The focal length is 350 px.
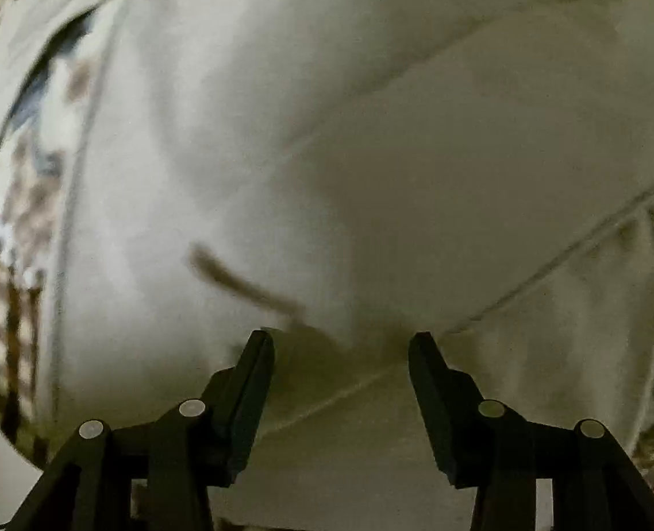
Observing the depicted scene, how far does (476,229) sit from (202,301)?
0.10 m

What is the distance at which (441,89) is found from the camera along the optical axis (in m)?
0.11

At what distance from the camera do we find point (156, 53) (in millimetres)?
119

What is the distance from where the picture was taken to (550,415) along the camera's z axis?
0.347 ft

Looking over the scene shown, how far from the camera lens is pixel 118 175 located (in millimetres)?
126

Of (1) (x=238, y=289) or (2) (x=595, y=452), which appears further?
(1) (x=238, y=289)

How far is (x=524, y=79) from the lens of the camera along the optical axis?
0.332 feet

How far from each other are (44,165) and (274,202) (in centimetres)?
12.5

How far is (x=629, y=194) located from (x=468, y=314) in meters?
0.08

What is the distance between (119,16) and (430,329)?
19.7 centimetres

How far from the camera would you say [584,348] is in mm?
103

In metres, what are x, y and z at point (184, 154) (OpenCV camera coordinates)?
(-0.054, -0.041, 0.122)

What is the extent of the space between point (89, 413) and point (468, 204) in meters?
0.19

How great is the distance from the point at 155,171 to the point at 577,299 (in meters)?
0.17

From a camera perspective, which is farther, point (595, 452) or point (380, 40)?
point (380, 40)

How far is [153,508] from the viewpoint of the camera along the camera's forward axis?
0.155 ft

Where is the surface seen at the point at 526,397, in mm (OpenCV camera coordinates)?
(72, 49, 108)

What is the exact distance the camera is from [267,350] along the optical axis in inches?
4.33

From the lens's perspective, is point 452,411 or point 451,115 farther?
point 451,115

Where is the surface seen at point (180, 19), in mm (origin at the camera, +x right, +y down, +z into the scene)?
(-65, -105, 116)

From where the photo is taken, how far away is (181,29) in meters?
0.12
